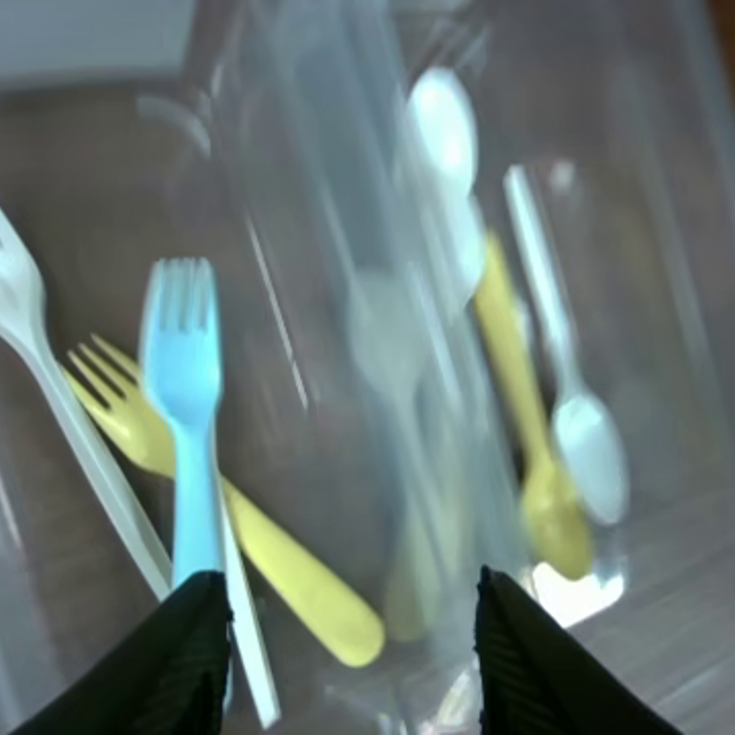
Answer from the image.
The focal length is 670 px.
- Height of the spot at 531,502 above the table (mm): 16
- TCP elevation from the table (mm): 162
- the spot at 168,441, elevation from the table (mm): 22
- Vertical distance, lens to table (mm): 254
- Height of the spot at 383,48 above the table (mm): 0
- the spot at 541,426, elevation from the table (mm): 19
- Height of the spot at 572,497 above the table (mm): 16
